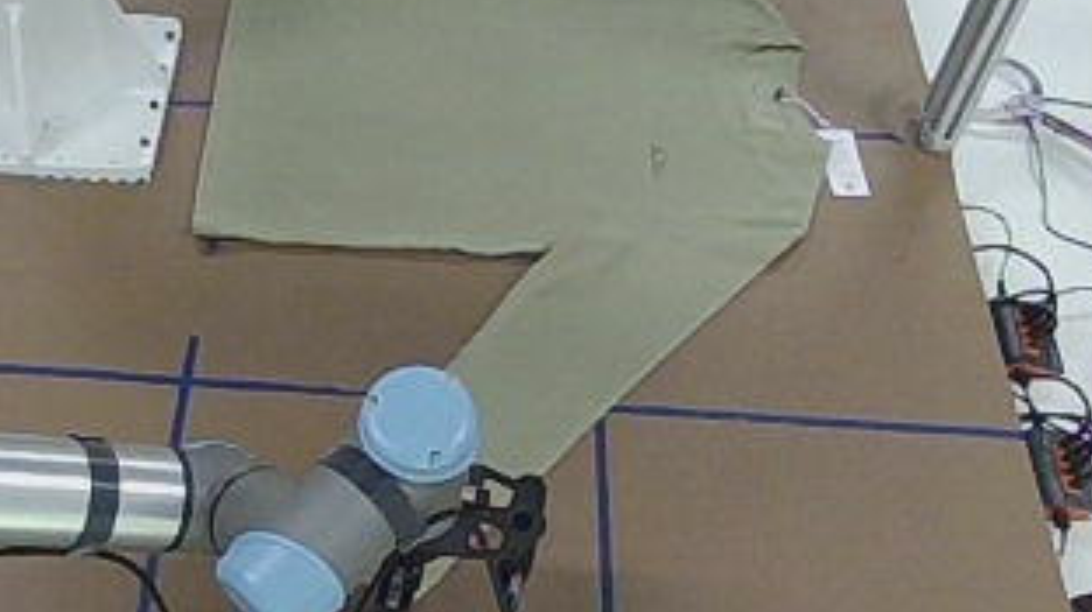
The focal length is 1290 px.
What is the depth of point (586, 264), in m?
1.34
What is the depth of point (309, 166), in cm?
142.3
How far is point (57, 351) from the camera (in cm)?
127.1
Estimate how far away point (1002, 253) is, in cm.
146.2
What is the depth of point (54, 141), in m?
1.42
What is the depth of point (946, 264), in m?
1.35
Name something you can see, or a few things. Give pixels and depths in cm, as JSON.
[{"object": "white paper price tag", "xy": [845, 169], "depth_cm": 142.2}]
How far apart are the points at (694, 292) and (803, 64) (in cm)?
39.5
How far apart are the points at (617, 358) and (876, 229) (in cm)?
34.8
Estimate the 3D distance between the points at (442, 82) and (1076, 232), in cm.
76.0
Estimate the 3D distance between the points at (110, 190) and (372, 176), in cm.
28.5
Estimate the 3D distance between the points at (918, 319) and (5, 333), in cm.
91.5
